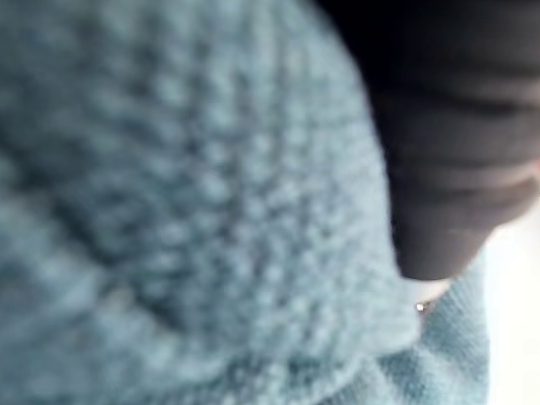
the blue knit located at (170, 224) camera range = 2.3 inches.
distance camera to the spot at pixel (50, 14) = 2.1 inches.
depth to the spot at pixel (80, 368) = 2.3 inches.
distance camera to the spot at pixel (322, 247) = 2.7 inches.
camera range to the spot at pixel (333, 102) = 1.9 inches.
the spot at pixel (513, 28) z distance from camera = 1.7 inches.
depth at the spot at pixel (349, 335) = 2.9 inches.
